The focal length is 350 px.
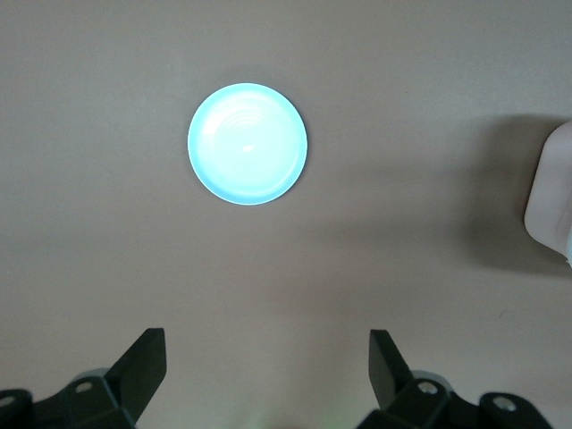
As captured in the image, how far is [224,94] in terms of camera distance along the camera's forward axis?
528mm

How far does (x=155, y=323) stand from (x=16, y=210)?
1.000ft

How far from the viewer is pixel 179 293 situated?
61.5cm

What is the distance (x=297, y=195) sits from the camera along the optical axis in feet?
1.873

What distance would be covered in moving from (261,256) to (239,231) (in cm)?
5.8

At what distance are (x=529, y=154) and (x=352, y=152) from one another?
282mm

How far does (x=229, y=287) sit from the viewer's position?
610 millimetres

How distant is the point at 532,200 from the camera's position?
1.767 ft

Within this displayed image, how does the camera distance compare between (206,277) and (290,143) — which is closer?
(290,143)

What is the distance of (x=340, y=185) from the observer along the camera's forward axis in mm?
566

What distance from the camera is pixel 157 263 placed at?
0.603 m

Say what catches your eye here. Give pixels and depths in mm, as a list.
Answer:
- empty blue plate [248,143]: 550 mm

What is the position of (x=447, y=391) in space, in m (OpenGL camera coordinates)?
(0.048, -0.053, -0.105)

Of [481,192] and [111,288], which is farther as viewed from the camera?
[111,288]

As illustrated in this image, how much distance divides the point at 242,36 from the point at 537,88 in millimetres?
456

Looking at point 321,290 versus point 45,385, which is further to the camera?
point 45,385

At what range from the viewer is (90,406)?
0.312 feet

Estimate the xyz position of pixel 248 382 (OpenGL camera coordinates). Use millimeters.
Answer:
(-77, -311, -652)
